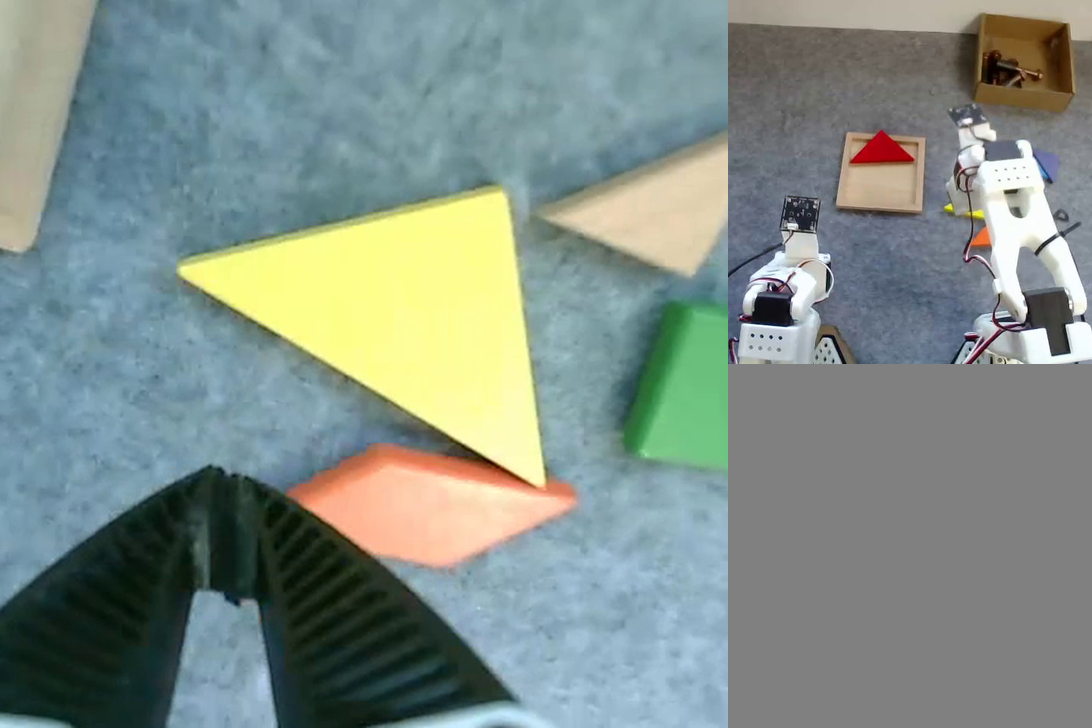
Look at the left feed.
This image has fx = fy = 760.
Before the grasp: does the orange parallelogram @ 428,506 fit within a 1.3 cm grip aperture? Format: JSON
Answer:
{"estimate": false}
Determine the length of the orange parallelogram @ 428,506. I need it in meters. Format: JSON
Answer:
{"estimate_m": 0.055}
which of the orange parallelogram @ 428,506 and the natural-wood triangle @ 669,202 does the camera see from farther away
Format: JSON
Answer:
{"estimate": "orange parallelogram"}
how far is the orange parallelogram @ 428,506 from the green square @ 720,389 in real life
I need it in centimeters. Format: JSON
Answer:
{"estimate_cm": 6.7}
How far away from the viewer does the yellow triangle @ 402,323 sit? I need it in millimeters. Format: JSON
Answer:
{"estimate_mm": 160}
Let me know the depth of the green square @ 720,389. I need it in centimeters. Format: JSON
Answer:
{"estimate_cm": 16.4}
